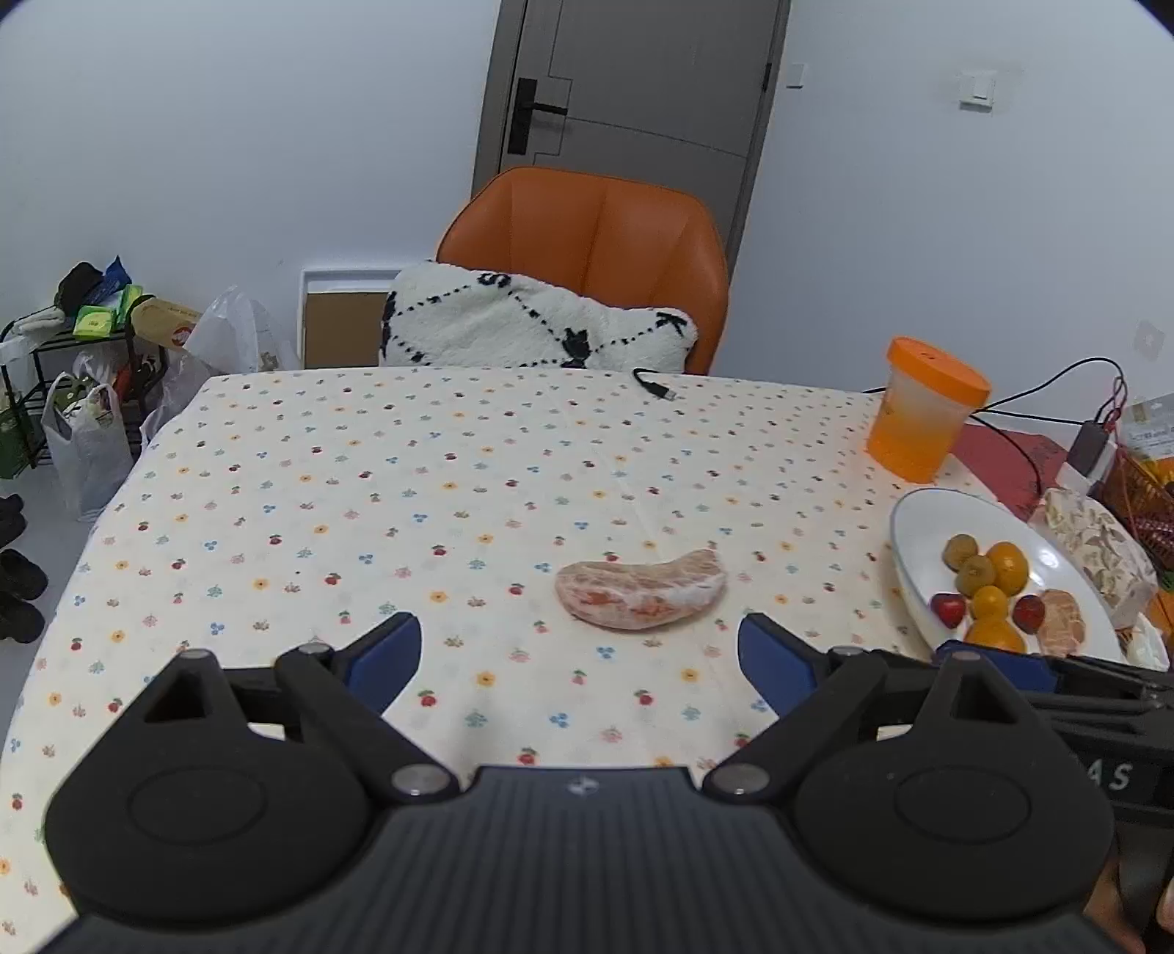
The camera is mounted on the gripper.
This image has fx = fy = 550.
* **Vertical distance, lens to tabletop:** 0.190 m
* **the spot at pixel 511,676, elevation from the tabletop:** 0.000 m
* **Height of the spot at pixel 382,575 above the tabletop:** 0.000 m
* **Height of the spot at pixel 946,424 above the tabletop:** 0.061 m
